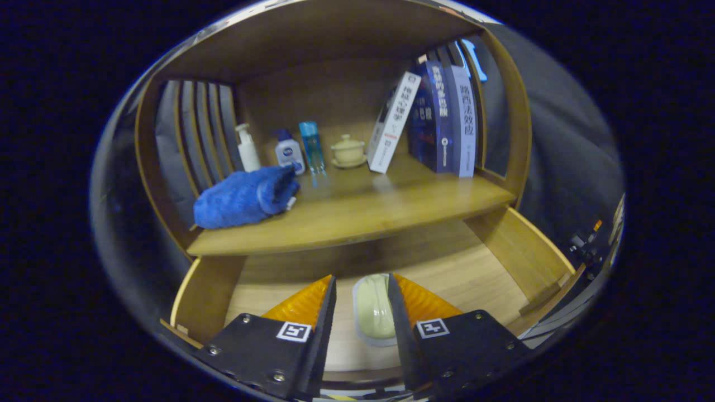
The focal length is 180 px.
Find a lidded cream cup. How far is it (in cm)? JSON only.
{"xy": [348, 151], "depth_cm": 37.2}
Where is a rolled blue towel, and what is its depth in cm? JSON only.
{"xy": [246, 195], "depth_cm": 21.3}
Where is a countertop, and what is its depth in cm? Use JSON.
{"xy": [385, 206], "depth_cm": 23.6}
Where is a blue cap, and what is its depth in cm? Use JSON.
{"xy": [282, 135], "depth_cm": 36.9}
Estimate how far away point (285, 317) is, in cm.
7.3
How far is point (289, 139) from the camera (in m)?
0.382
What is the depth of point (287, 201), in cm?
26.6
